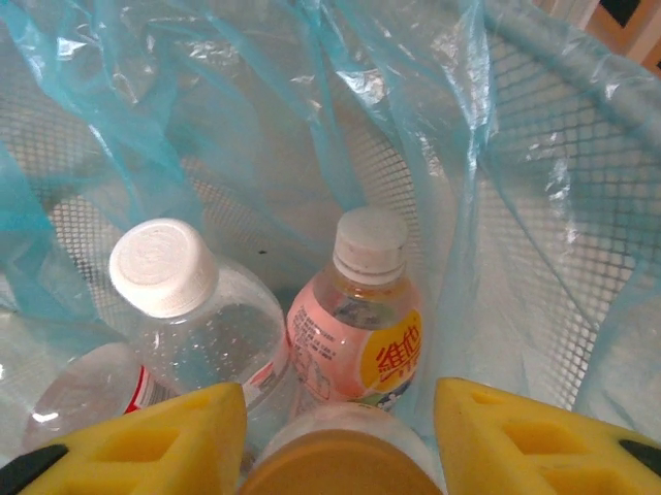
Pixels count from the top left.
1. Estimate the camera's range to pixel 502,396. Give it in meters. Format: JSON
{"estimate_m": 0.079}
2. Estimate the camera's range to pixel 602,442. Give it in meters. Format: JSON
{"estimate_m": 0.062}
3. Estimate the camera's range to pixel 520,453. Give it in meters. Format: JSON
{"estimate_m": 0.060}
